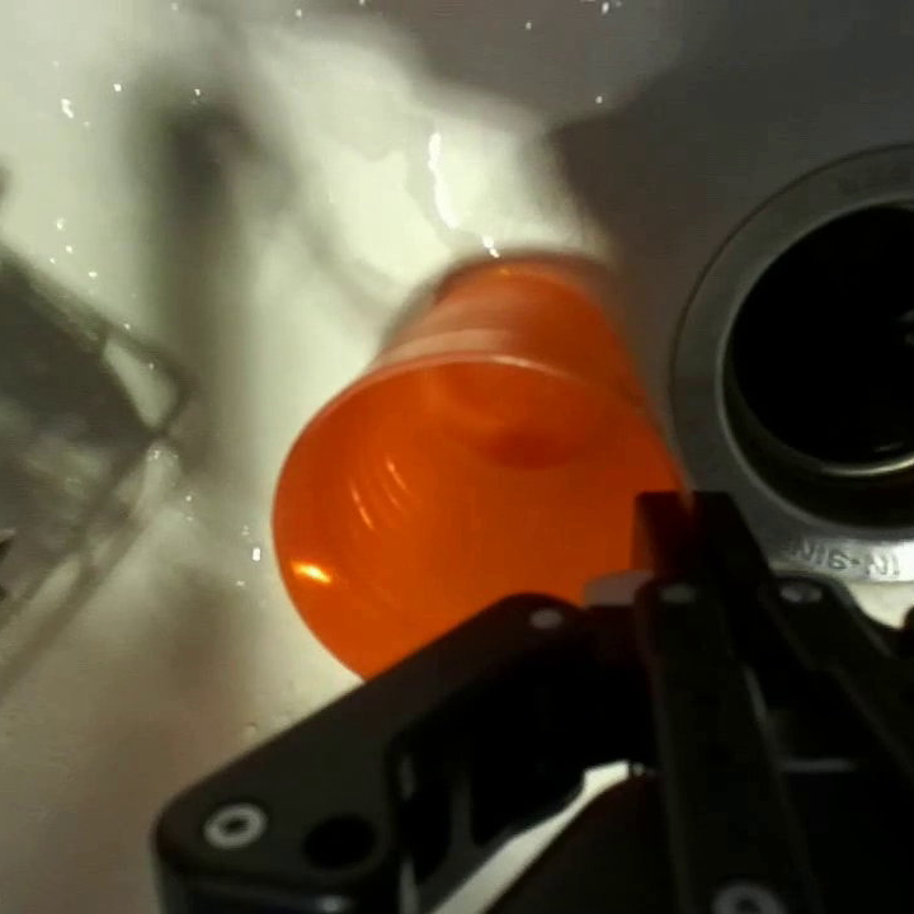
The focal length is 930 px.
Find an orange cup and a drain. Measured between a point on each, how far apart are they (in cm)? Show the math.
Orange cup: pixel (472, 465), depth: about 23.5 cm
Drain: pixel (913, 340), depth: about 24.5 cm
Difference in the image plane: about 12.0 cm
Depth difference = 24.5 - 23.5 = 1.0 cm
Straight-line distance = sqrt(difference in the image plane^2 + depth difference^2) = sqrt(12.0^2 + 1.0^2) = 12.0 cm
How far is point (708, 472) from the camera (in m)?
0.250
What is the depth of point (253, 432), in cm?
25.3
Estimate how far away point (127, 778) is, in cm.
28.3
